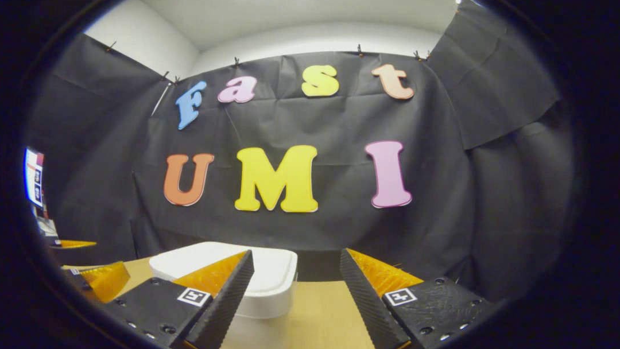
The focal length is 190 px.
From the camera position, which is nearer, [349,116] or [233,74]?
[349,116]

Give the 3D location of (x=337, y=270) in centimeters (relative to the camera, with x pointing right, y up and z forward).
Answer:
(11.2, -42.5, 62.7)

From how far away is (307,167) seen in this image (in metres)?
0.712

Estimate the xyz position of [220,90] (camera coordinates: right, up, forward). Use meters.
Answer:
(-0.506, 0.550, 0.861)

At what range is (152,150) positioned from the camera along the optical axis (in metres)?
0.779

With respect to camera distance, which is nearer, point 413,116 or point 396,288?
point 396,288

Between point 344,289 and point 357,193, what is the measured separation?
16.85 inches

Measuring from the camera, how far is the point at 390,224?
628mm

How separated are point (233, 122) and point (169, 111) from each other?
1.901 feet

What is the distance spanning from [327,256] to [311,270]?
9.7cm

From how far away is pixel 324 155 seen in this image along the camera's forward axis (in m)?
0.720

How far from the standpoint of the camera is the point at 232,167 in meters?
0.746

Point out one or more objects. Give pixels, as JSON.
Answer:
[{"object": "table", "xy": [325, 315]}, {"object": "bin", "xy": [259, 287]}]

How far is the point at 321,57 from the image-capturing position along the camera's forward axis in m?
0.848

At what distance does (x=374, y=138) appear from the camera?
707mm

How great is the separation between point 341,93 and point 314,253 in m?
0.794

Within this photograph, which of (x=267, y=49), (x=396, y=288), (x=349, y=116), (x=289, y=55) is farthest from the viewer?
(x=267, y=49)

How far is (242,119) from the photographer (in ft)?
2.584
